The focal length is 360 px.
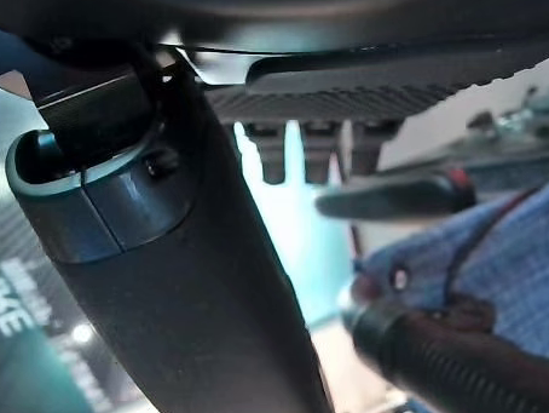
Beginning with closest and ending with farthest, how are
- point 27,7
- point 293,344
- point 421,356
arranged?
point 27,7
point 293,344
point 421,356

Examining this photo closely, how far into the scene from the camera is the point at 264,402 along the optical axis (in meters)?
0.068

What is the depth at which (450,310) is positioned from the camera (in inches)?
6.74

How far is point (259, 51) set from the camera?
0.053m

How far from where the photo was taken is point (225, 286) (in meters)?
0.060

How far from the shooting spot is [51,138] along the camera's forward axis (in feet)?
0.188

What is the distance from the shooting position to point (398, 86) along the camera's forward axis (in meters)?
0.065

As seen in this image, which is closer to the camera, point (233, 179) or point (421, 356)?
point (233, 179)

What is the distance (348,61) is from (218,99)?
39 mm

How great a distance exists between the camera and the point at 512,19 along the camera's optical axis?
0.051 metres

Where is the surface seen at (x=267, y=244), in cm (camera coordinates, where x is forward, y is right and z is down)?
(6.6, -0.1, 0.7)

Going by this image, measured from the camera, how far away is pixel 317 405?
0.235 ft

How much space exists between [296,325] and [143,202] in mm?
36

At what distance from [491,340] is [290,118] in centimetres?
10.0

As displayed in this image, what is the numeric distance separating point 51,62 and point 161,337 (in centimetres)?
4.5

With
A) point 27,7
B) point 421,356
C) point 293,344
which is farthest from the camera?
point 421,356

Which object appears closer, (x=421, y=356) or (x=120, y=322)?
(x=120, y=322)

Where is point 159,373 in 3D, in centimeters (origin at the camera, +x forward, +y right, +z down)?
(6.5, -2.2, 3.1)

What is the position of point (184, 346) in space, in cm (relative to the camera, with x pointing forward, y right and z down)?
(6.3, -1.6, 2.5)

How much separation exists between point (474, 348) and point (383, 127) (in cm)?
8.3

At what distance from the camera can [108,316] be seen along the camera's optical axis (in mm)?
59
